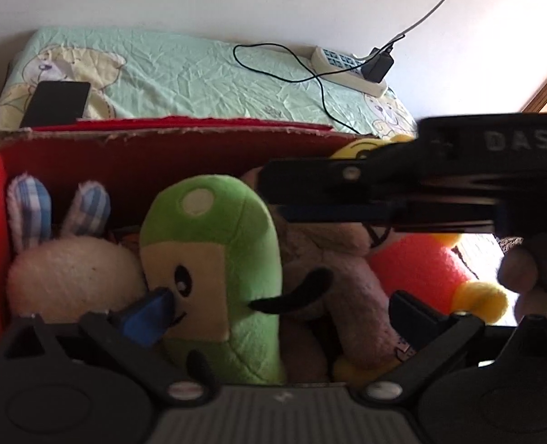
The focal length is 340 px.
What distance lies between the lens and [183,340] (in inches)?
5.44

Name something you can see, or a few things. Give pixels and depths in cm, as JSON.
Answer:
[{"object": "pale green sheet", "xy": [194, 67], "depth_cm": 47.4}, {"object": "brownish-pink plush", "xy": [344, 272], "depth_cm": 18.4}, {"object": "black phone", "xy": [55, 103], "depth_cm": 30.7}, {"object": "green plush", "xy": [222, 263], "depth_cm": 13.1}, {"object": "pink rabbit", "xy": [71, 272], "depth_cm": 12.5}, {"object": "red cardboard box", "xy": [62, 143], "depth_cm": 15.4}]

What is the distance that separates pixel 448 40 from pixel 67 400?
1.00 metres

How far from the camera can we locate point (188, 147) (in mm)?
201

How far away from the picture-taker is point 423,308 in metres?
0.11

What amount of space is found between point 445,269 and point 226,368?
0.15m

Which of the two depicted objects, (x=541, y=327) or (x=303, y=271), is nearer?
(x=541, y=327)

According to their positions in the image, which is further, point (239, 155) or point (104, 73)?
point (104, 73)

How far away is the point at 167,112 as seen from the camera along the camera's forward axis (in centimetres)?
38.8

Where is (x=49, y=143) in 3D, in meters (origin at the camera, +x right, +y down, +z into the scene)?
(-0.122, -0.041, 0.150)

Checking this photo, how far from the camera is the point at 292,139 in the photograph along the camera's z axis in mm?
236

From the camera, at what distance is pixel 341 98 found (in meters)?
0.60

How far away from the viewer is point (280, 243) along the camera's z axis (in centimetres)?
20.0

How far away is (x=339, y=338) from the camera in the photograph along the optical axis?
183 mm

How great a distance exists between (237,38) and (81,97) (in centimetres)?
36.0

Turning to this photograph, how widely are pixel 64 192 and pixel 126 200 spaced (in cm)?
4.5

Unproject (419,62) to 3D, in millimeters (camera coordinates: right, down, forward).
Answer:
(392, -431, 776)

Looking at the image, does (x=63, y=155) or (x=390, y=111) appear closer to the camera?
(x=63, y=155)
